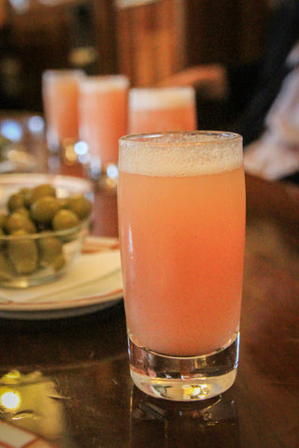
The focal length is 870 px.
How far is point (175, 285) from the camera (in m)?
0.41
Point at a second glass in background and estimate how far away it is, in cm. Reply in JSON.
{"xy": [103, 122], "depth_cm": 88.6}
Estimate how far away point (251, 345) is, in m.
0.45
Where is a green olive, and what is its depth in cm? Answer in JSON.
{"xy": [22, 254], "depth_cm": 49.5}
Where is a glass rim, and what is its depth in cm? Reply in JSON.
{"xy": [176, 134], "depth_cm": 45.3}
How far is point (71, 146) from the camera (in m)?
1.00
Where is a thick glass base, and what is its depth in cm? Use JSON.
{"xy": [184, 372], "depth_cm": 41.6}
